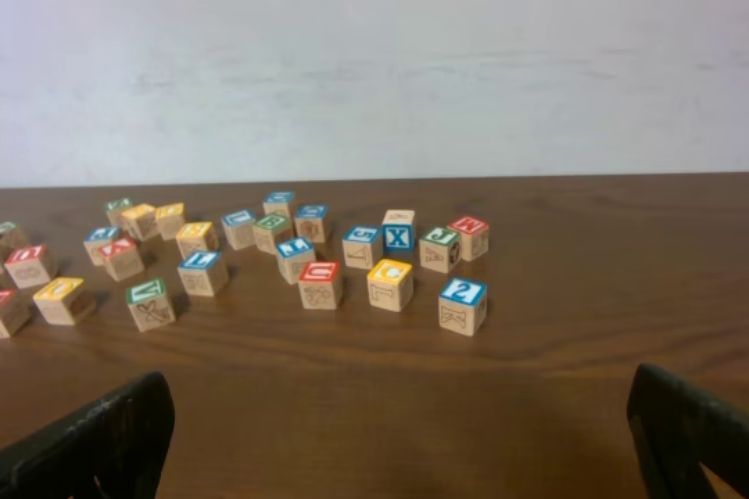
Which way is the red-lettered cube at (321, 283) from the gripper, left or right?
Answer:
Left.
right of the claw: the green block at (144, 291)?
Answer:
no
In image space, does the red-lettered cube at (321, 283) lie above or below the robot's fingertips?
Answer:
Above.
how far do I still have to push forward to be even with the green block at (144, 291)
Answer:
Approx. 25.5 cm.
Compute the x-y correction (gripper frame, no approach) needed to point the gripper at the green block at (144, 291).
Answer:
21.0 cm to the left, then 12.0 cm down.
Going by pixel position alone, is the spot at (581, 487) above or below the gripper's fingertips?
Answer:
Below.
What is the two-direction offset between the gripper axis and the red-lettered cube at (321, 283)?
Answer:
6.1 cm to the left, then 11.1 cm down.
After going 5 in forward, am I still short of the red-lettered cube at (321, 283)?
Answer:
yes
